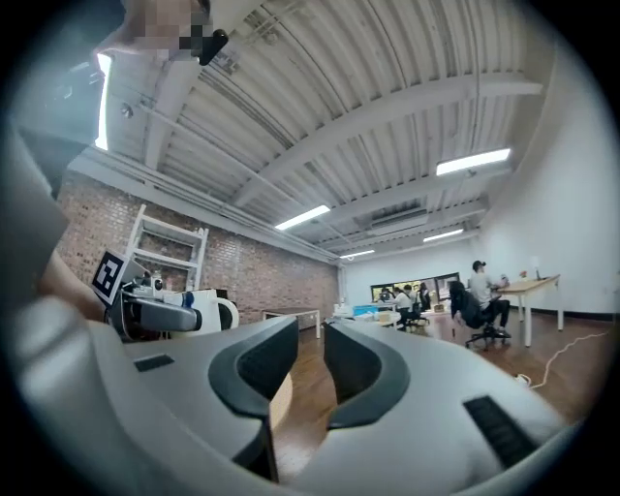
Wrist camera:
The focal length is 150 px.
How far off is point [399, 145] from whoever took this picture, in feet? Leave out the unit.
5.5
Measure point [368, 294] to point [188, 244], straight line. Use feet. Leave out the unit.
17.5
point [346, 117] or point [319, 271] nearer to camera
point [346, 117]
